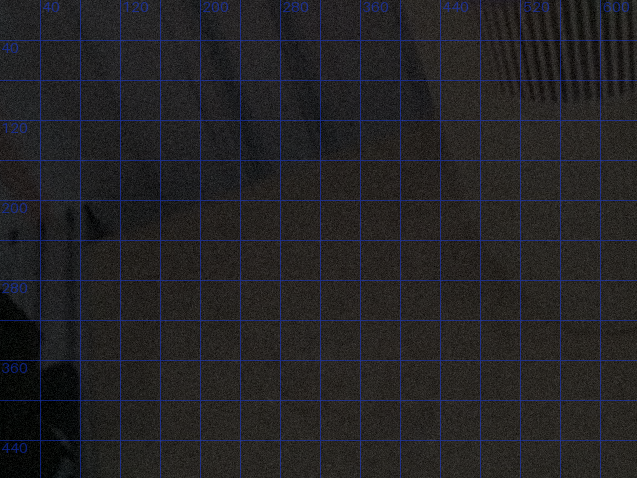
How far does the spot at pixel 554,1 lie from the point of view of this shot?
Maybe 0.401 m.
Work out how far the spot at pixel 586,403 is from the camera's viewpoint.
That's 0.542 m.
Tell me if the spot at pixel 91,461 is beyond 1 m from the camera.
No
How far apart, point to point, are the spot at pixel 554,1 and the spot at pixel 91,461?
The distance is about 0.440 m.
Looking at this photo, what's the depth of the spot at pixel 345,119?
Maybe 0.876 m.
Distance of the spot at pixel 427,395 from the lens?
It's about 0.579 m away.
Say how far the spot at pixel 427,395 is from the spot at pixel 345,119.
roughly 0.377 m
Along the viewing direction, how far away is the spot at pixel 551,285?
I'd say 0.563 m.
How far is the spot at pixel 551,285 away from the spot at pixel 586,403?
The distance is about 0.076 m.
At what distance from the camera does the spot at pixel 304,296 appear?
Its depth is about 0.679 m.
